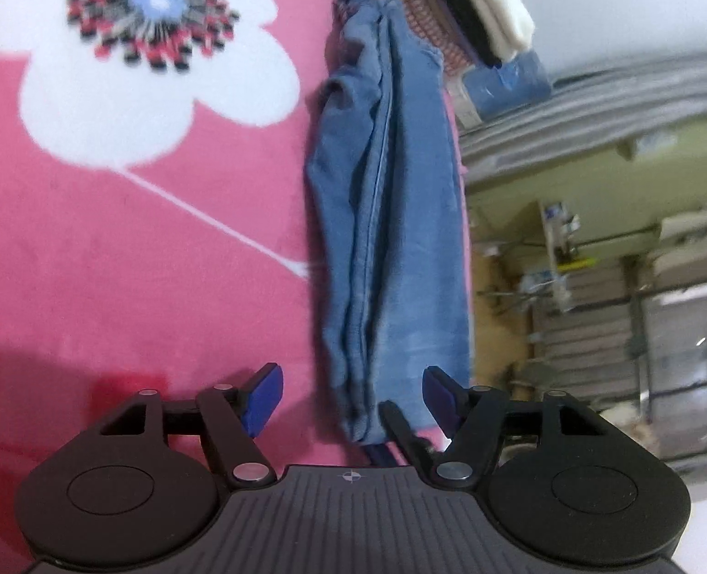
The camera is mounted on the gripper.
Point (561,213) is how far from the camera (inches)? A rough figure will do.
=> I'd say 61 in.
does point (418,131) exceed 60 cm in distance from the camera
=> no
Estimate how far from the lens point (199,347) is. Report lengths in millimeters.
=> Its depth is about 140 mm.
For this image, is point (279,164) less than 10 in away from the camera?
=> yes
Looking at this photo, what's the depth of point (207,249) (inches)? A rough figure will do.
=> Around 6 in.
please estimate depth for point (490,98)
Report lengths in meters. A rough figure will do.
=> It's roughly 1.28 m from the lens.
